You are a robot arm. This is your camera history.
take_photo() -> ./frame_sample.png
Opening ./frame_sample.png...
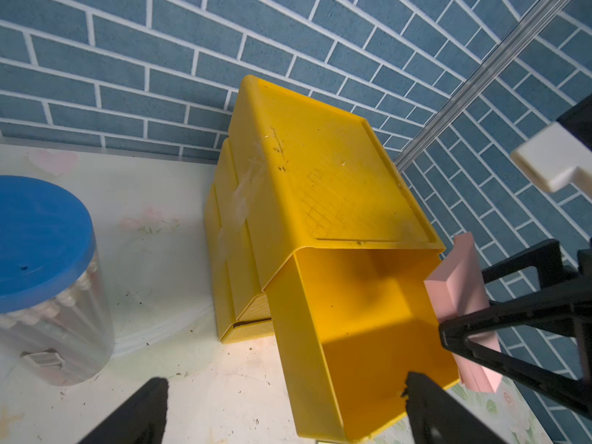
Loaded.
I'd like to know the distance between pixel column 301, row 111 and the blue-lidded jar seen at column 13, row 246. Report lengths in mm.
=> 257 millimetres
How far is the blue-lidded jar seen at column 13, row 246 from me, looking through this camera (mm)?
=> 112 millimetres
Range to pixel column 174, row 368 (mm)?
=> 277 millimetres
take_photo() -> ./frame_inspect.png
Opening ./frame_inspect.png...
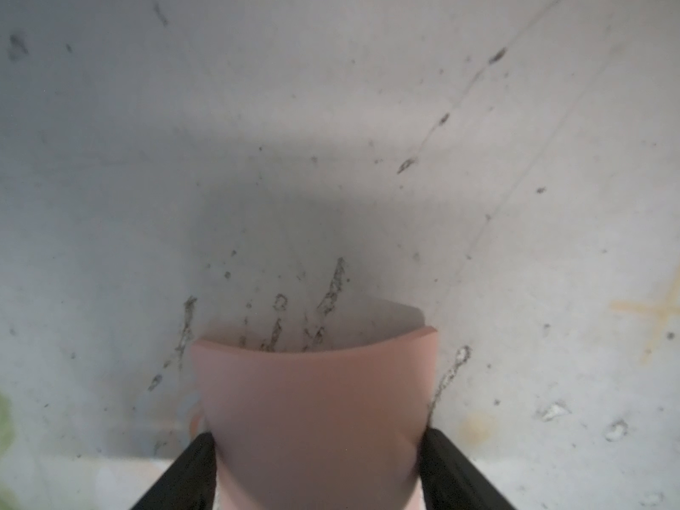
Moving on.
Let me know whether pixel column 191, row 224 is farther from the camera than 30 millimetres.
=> yep
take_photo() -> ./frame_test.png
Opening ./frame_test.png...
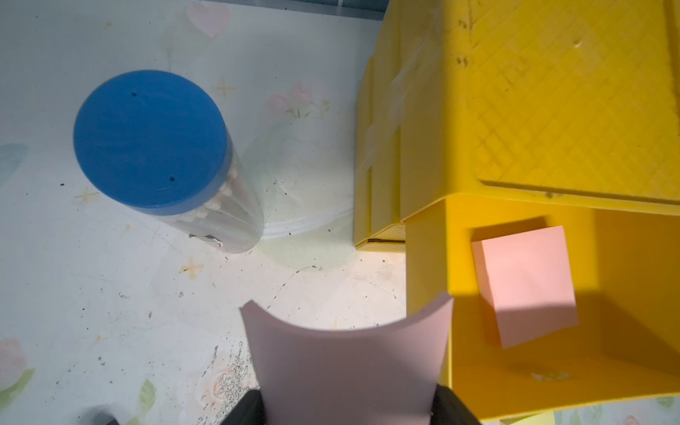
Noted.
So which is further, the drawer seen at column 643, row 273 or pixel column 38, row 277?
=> pixel column 38, row 277
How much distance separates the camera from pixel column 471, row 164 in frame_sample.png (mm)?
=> 682 millimetres
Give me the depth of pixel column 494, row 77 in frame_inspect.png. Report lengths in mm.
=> 73 millimetres
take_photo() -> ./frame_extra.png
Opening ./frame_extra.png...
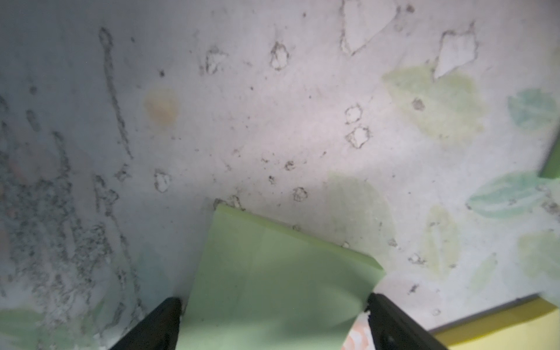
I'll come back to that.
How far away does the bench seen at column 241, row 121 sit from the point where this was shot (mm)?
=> 77 millimetres
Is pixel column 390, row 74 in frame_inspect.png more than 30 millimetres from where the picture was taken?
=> yep
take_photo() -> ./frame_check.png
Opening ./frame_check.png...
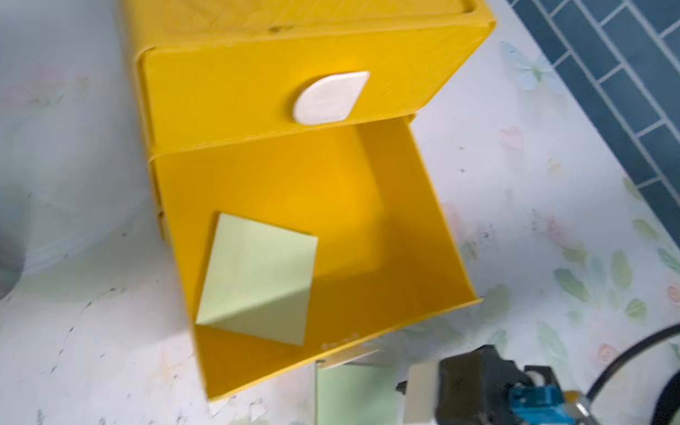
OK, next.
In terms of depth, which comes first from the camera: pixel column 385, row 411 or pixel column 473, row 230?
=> pixel column 385, row 411
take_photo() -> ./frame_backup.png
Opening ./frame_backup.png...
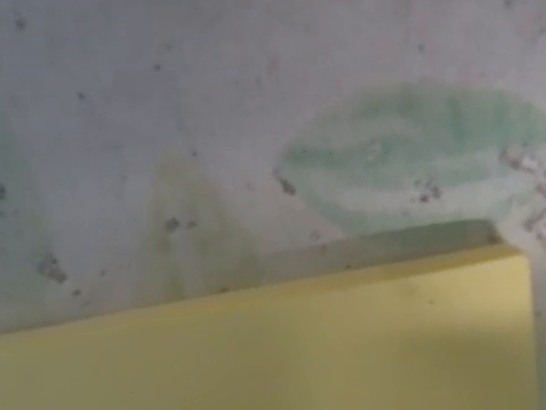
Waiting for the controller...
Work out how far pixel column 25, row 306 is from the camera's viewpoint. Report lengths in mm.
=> 82 millimetres
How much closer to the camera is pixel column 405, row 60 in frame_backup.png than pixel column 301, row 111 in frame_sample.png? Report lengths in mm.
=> 214 millimetres
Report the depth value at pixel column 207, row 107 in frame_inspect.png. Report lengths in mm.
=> 69 millimetres
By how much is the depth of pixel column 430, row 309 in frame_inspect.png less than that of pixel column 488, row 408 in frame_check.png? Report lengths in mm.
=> 136 millimetres
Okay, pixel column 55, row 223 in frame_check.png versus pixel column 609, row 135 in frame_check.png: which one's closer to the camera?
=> pixel column 55, row 223 in frame_check.png
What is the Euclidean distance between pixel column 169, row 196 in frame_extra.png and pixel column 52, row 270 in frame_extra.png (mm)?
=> 66 millimetres
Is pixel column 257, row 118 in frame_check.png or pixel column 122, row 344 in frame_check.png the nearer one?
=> pixel column 257, row 118 in frame_check.png
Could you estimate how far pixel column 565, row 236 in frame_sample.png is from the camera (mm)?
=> 542 millimetres
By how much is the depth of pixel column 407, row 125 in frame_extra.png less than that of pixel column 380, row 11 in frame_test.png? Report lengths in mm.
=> 374 millimetres
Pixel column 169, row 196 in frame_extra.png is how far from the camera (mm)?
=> 83 millimetres
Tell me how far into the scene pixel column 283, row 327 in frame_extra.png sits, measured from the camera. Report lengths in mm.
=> 89 millimetres
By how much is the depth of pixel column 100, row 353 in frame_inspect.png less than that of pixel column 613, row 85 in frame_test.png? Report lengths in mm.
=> 99 millimetres
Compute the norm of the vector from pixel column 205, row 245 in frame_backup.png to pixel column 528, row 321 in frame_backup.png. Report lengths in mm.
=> 44 millimetres
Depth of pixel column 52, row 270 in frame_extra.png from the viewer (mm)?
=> 90 millimetres
